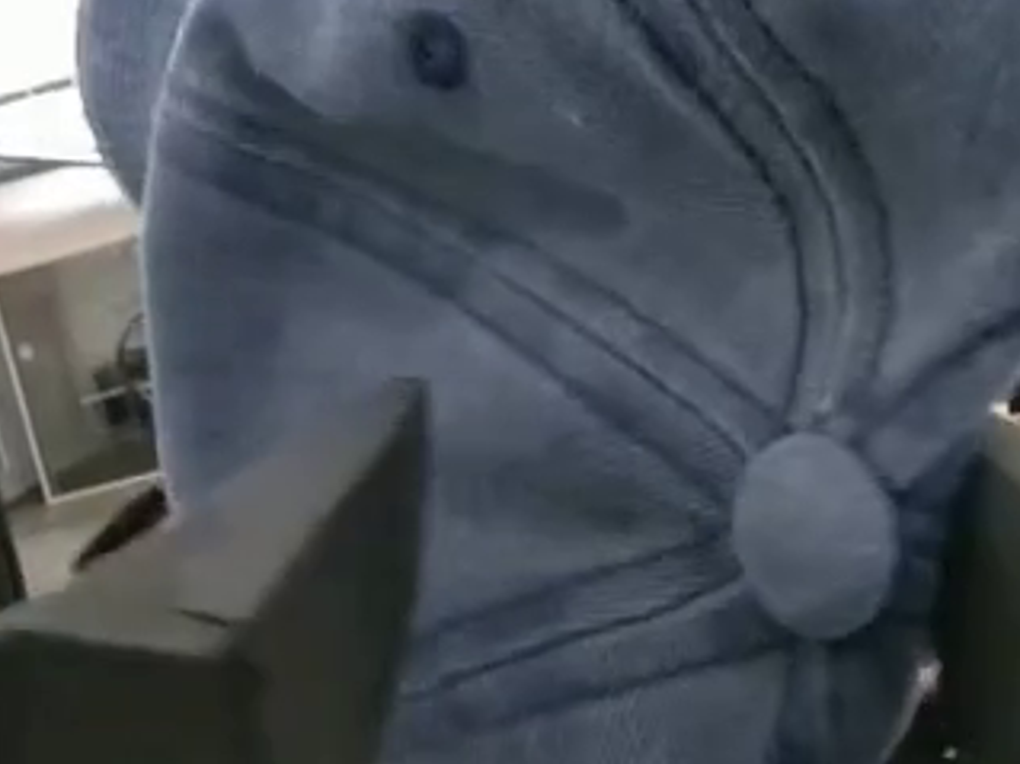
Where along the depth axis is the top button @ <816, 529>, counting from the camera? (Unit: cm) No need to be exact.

about 9cm

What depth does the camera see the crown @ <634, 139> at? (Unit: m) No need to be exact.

about 0.10m

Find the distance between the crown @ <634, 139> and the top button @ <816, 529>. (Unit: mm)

about 39mm

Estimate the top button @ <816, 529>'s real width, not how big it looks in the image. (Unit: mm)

about 17mm

